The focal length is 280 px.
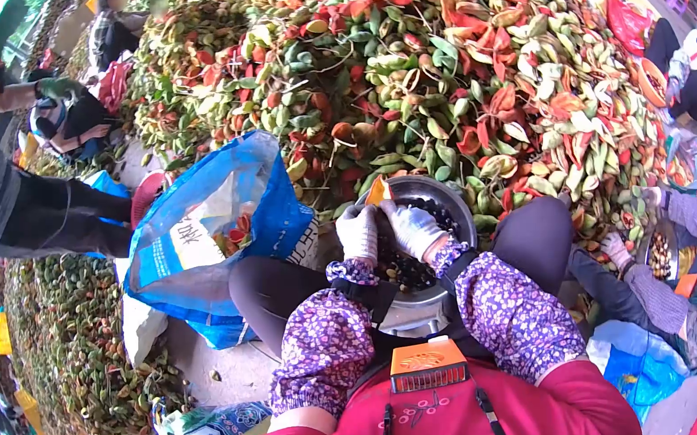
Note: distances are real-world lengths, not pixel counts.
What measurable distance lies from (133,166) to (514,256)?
1.81m

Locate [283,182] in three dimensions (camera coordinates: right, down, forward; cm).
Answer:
(-12.8, -6.9, 52.8)

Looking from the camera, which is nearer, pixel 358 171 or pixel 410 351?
pixel 410 351

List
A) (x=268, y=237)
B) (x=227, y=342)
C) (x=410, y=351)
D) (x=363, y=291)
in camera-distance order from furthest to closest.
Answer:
(x=227, y=342), (x=268, y=237), (x=363, y=291), (x=410, y=351)

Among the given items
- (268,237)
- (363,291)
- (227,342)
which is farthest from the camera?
(227,342)

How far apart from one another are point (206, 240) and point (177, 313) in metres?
0.21

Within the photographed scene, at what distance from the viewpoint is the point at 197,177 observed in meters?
0.48

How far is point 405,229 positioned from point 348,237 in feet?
0.32

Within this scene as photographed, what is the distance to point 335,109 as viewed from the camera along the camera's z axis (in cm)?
79.0

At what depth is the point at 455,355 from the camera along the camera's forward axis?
27.6 cm

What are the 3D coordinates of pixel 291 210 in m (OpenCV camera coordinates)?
(-0.114, -0.013, 0.541)

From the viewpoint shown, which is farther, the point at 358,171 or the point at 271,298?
the point at 358,171

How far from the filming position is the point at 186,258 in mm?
535

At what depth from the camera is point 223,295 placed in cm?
51.4

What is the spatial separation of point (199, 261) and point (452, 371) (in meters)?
0.55

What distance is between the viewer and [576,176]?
0.61m

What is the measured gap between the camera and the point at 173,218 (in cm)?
49.1

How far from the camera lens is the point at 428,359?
0.28 m

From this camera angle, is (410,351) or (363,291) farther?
(363,291)

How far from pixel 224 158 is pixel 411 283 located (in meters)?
0.59

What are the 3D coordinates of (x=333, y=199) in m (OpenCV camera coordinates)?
(-0.045, -0.055, 0.845)

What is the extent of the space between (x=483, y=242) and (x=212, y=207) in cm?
80.6

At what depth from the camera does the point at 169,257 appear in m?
0.51
